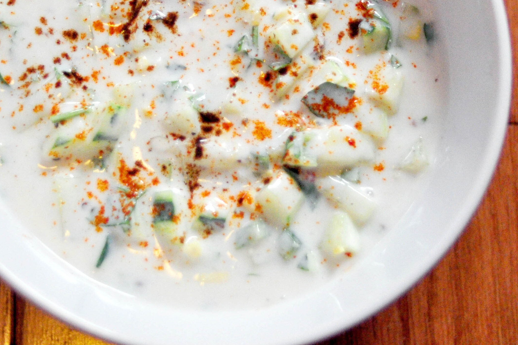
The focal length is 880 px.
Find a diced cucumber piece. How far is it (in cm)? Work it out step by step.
Pixel: (329, 149)
Edge pixels: (286, 150), (373, 147)
Size in the image = sqrt((373 - 286)^2 + (150 - 147)^2) = 87 px
True size: about 2.2 cm
Distance from the camera = focal length * true size / size in the image = 880 * 2.2 / 87 = 22.3 cm
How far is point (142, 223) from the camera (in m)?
0.220
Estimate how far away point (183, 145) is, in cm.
22.2
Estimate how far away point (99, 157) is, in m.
0.223
